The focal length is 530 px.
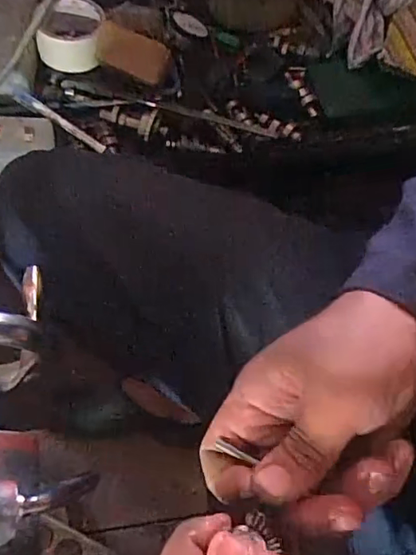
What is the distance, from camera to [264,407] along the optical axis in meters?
0.253

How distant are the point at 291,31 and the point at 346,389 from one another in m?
0.669

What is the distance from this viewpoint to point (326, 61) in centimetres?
73.0

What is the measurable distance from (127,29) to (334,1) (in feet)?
1.001

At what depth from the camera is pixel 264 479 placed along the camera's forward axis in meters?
0.233

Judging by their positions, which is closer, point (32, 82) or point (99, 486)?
point (32, 82)

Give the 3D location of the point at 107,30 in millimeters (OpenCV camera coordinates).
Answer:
(-124, -303, 642)

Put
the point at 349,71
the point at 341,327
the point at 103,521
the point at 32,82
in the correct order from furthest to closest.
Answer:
the point at 103,521
the point at 349,71
the point at 32,82
the point at 341,327

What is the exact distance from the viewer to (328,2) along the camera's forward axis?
749 millimetres

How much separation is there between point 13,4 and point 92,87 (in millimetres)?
184

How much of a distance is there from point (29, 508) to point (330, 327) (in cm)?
16.2

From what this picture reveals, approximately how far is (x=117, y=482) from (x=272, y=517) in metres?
0.641

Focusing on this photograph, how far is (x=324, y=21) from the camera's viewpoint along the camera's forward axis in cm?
74.9

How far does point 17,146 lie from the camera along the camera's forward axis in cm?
58.4

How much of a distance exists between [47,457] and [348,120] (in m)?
0.651

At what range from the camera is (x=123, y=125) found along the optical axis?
65.8 cm

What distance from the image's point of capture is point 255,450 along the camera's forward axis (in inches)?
10.18

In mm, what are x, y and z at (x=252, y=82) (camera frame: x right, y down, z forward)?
(57, -254, 688)

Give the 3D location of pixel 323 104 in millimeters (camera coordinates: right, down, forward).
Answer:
(150, -225, 689)

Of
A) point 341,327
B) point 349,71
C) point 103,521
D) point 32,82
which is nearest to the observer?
point 341,327

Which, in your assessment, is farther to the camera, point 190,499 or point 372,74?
point 190,499

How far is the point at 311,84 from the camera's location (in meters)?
0.698

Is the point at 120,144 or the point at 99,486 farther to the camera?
the point at 99,486
